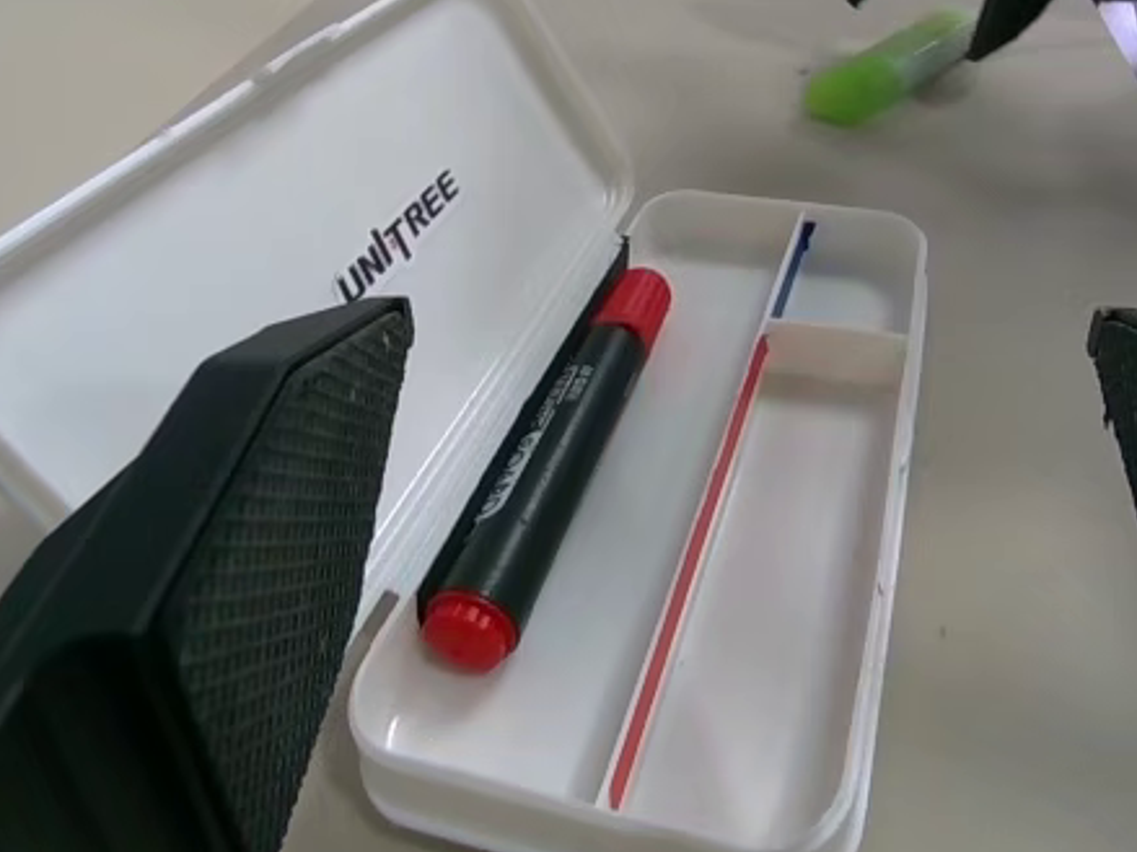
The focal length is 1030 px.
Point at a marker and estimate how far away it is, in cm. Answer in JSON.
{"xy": [483, 607], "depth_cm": 18.8}
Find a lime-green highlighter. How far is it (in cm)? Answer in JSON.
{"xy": [884, 73], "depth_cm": 39.3}
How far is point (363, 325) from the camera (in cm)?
9.3
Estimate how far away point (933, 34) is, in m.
0.422
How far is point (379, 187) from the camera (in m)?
0.230
